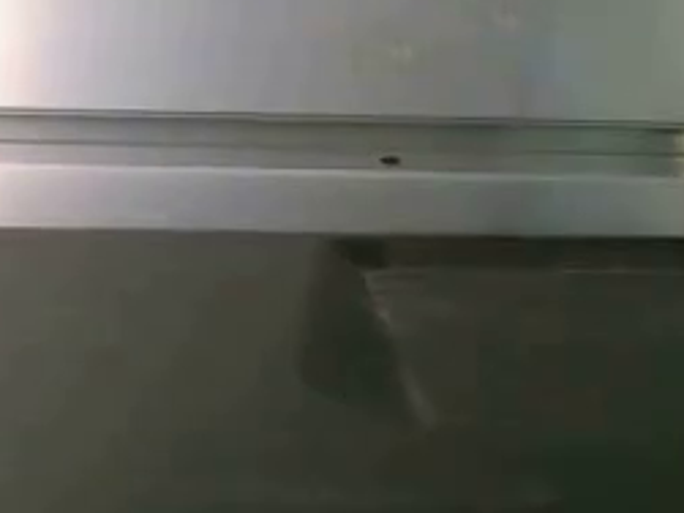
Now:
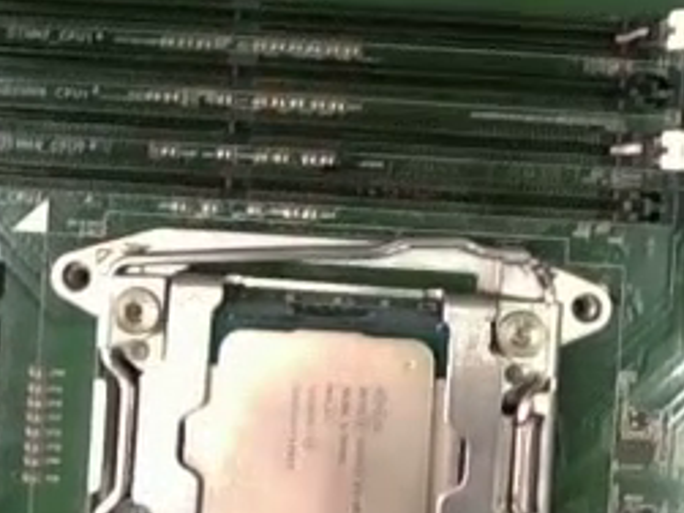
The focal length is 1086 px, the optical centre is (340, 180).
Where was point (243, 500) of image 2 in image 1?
out of view
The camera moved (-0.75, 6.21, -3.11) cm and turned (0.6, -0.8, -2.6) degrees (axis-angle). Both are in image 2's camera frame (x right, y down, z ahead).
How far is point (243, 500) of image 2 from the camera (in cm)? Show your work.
Match in image 1: out of view, so can't triangulate
Estimated depth ≈ 19.2 cm
